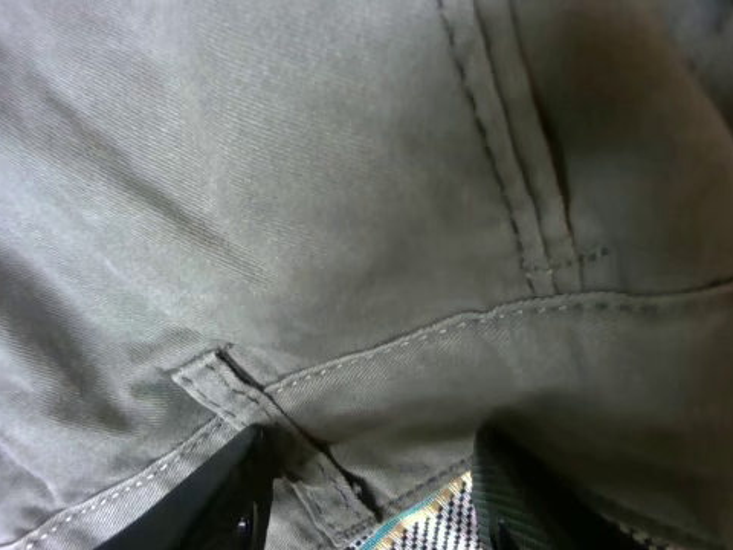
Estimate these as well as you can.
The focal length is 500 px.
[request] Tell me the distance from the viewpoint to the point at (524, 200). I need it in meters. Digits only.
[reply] 0.075
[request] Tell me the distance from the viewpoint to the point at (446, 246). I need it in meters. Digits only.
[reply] 0.081
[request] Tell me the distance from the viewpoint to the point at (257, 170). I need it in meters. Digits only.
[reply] 0.085
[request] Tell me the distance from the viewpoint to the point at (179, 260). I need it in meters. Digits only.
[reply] 0.096
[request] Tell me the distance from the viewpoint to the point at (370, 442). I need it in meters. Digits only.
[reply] 0.099
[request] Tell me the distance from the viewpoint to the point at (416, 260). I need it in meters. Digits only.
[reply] 0.083
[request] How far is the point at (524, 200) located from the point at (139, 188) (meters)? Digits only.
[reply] 0.071
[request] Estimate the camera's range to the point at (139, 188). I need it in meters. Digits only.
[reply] 0.096
